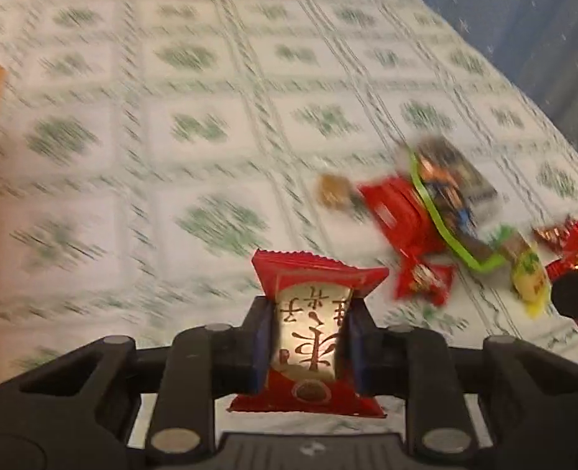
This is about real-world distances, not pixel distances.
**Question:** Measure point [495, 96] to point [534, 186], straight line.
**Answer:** 13.2cm.

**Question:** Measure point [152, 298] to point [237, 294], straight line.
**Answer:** 4.7cm.

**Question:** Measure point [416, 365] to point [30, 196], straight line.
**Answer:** 26.3cm.

